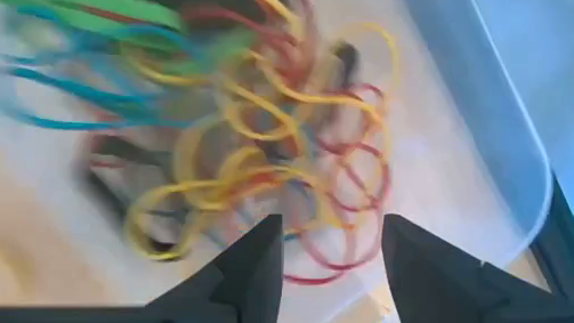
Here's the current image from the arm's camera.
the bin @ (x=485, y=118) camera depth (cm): 21.2
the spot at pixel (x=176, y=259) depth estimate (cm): 17.3
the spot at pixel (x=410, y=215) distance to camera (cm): 20.5
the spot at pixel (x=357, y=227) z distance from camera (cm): 19.8
